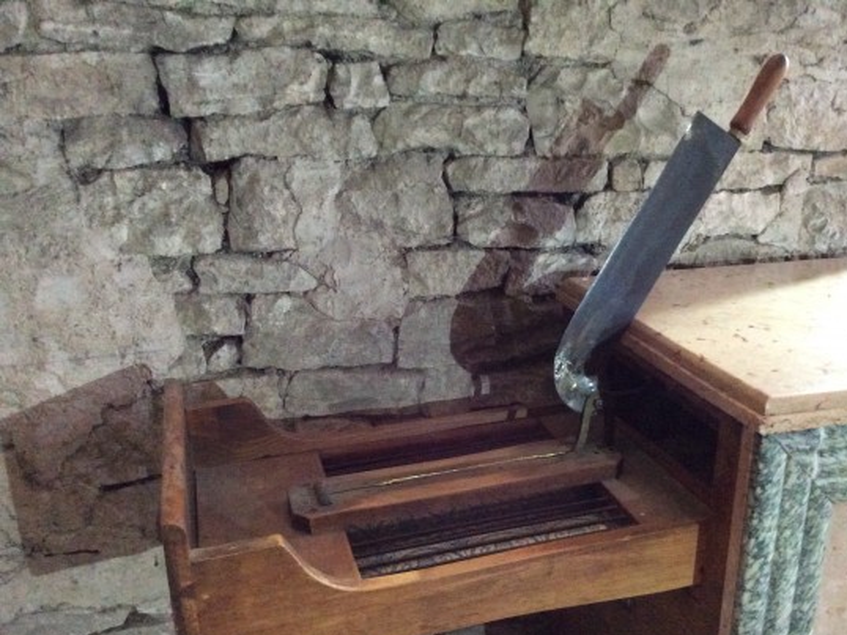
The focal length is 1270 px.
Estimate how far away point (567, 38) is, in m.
1.53
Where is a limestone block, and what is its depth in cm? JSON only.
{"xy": [340, 35], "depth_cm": 145.3}
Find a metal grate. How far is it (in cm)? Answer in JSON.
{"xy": [484, 528], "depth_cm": 135.7}
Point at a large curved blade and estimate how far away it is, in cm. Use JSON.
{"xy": [643, 256], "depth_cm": 136.8}
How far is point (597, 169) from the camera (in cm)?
160.1
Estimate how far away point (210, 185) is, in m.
1.47
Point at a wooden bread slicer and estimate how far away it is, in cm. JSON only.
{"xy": [405, 523], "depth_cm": 136.2}
